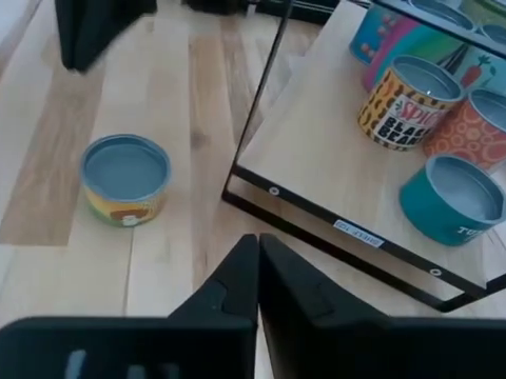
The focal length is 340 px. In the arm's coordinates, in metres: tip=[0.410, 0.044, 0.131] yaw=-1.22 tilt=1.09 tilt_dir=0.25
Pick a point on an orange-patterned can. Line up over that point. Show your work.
Orange-patterned can: pixel (488, 131)
Spot straight below the gripper: (199, 368)
Gap right in the image ≈ 0.216 m
Gap up in the image ≈ 0.160 m
Image right, in the arm's axes = (cos(yaw), sin(yaw)) = (cos(-1.22), sin(-1.22)) = (0.344, -0.939)
Image up, in the arm's axes = (-sin(yaw), cos(yaw)) = (0.939, 0.344)
Move = gap right × image right + gap up × image up = 0.216 × (0.344, -0.939) + 0.160 × (0.939, 0.344) = (0.225, -0.148) m
Goal = tip + move = (0.410, 0.044) + (0.225, -0.148) = (0.635, -0.104) m
Length of the move = √(0.225² + (-0.148)²) = 0.269 m
Lined up to begin with (within 0.02 m)? 0.269 ≥ 0.02, so no
